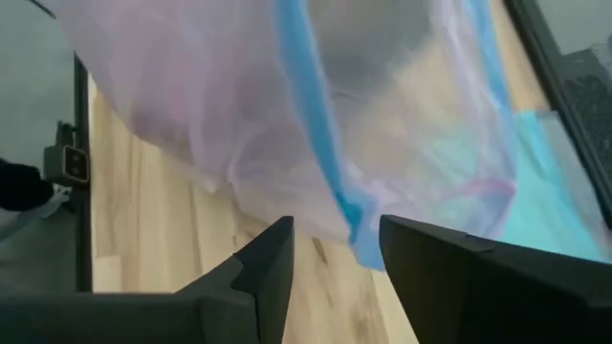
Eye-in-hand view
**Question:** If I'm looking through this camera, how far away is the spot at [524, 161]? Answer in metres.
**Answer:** about 0.475 metres

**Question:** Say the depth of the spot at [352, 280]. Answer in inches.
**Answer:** about 16.5 inches

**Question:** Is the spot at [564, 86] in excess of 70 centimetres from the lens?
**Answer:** no

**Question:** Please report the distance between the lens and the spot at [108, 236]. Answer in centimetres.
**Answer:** about 41.8 centimetres

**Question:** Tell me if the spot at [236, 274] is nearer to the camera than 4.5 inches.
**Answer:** yes

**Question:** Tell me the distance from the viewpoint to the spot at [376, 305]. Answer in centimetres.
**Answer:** about 41.2 centimetres

